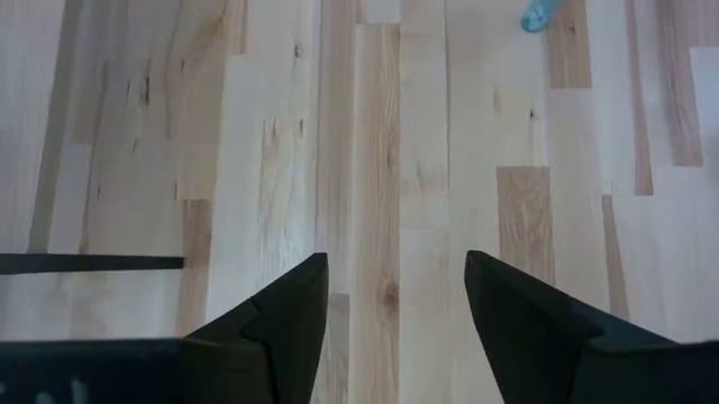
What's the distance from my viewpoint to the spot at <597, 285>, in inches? 12.1 inches.
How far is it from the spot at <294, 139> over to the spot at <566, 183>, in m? 0.252 metres.
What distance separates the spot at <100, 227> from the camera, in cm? 35.0 centimetres.
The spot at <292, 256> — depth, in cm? 33.2 centimetres.
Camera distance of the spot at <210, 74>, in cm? 36.5 centimetres.
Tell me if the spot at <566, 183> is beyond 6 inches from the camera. Yes.
